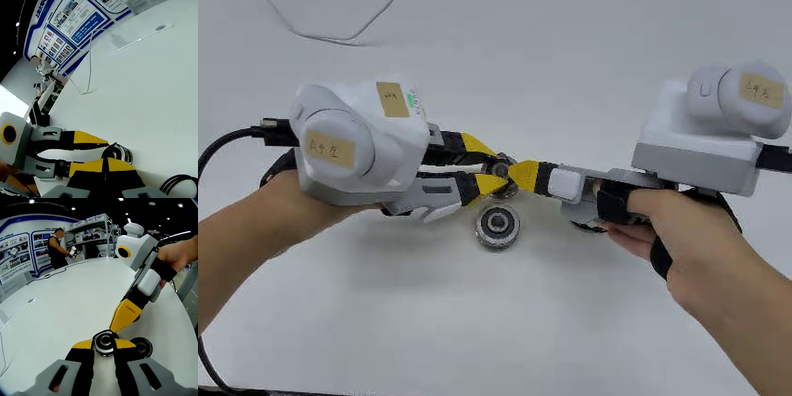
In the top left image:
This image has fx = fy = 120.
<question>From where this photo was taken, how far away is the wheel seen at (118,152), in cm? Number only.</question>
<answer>12.9</answer>
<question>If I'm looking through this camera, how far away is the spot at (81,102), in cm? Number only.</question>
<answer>37.8</answer>
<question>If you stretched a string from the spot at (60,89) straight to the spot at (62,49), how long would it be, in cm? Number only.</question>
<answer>134.4</answer>
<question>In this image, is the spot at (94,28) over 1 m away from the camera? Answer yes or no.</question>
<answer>Yes</answer>
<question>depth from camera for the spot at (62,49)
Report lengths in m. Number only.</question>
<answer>2.772</answer>
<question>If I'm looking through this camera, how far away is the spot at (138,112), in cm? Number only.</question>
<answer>17.3</answer>
